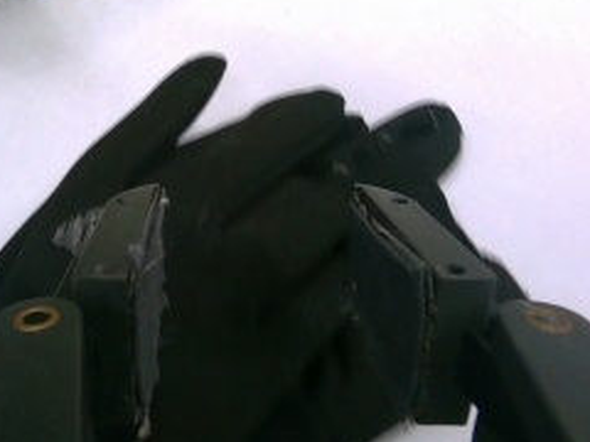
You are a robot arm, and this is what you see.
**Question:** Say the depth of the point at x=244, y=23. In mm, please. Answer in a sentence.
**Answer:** Looking through the camera, the point at x=244, y=23 is about 237 millimeters away.

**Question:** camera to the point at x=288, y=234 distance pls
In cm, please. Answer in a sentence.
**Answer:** In this image, the depth of the point at x=288, y=234 is roughly 18.3 centimeters.

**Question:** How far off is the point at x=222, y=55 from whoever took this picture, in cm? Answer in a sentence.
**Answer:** Seen from the camera, the point at x=222, y=55 lies at a depth of 22.6 centimeters.

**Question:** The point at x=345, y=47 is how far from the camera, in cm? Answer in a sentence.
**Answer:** In camera coordinates, the point at x=345, y=47 has a depth of 23.3 centimeters.

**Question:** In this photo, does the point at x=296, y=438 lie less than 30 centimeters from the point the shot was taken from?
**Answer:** yes

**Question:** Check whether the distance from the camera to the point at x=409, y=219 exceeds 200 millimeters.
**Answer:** no

